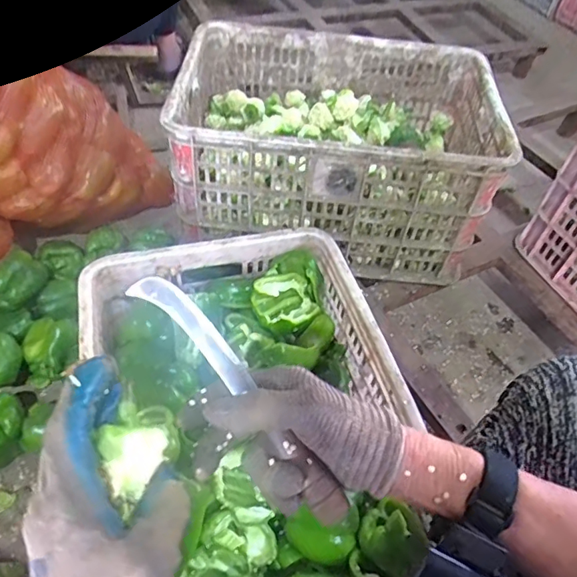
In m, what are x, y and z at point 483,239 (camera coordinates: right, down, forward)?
(0.382, -0.096, 0.983)

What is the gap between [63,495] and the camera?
247mm

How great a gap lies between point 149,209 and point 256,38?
41.2 cm

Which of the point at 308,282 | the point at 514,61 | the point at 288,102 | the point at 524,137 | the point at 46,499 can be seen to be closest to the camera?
the point at 46,499

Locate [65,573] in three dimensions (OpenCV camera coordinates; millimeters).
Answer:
(-106, 136, 238)

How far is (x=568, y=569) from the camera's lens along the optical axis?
0.977ft

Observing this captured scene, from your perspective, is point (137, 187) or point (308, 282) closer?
point (308, 282)

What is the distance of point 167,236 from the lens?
1001 mm

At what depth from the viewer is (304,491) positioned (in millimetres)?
324

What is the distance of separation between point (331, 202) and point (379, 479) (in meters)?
0.54

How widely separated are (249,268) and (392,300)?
0.28m

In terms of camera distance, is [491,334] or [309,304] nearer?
[309,304]

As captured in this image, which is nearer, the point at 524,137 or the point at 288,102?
the point at 288,102

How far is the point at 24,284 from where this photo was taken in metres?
0.84

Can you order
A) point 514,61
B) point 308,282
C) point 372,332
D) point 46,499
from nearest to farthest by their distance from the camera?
point 46,499 → point 372,332 → point 308,282 → point 514,61

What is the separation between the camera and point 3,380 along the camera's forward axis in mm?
776

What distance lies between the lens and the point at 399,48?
89.6 centimetres

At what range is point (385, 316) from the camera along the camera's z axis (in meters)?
0.84

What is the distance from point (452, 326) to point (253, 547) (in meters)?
0.61

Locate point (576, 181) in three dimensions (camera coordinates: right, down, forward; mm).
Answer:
(465, -173, 810)

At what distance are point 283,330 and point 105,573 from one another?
0.45m

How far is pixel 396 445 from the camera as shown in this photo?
31.3 centimetres

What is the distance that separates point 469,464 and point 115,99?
120.6 centimetres
